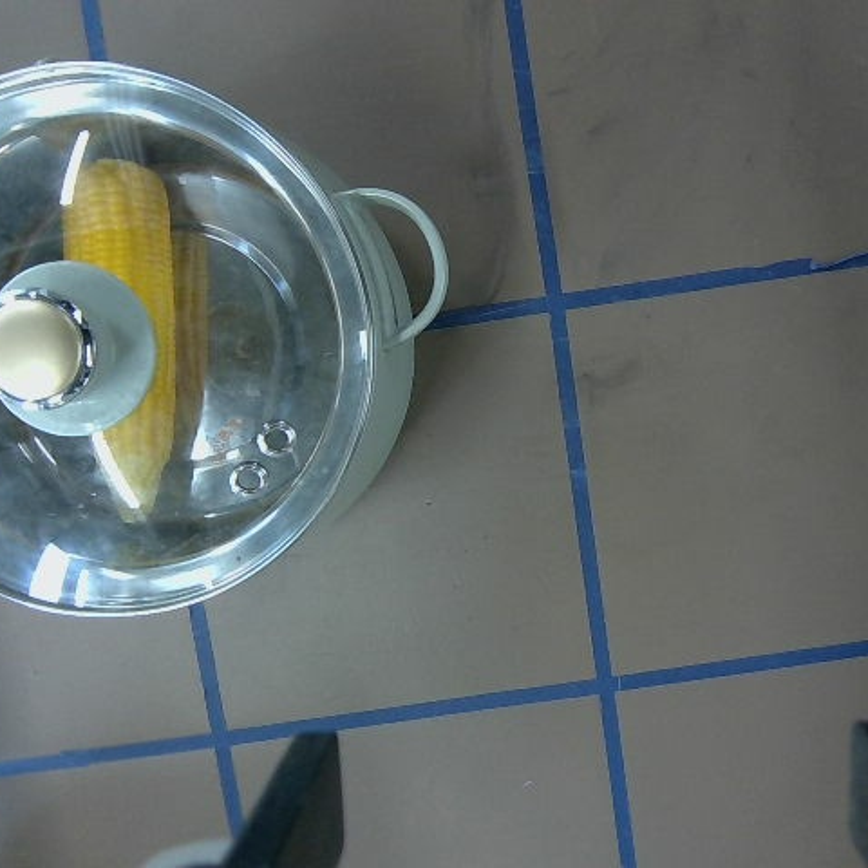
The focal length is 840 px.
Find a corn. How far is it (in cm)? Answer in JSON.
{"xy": [118, 212], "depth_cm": 39.8}
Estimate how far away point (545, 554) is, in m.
0.512
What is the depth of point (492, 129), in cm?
48.4
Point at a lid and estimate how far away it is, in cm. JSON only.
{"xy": [102, 342], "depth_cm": 32.0}
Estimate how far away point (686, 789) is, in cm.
52.9
